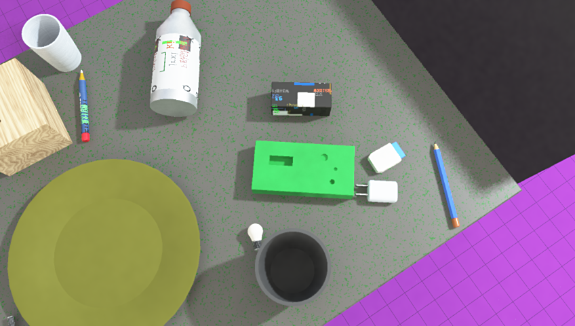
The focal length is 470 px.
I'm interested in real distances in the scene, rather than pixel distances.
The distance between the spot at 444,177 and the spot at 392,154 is 8 cm.
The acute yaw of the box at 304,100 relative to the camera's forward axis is 88 deg.
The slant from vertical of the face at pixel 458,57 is 0 deg.
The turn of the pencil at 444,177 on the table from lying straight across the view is 81 deg.
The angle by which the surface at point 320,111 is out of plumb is 0 deg.
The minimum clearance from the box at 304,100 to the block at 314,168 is 5 cm.
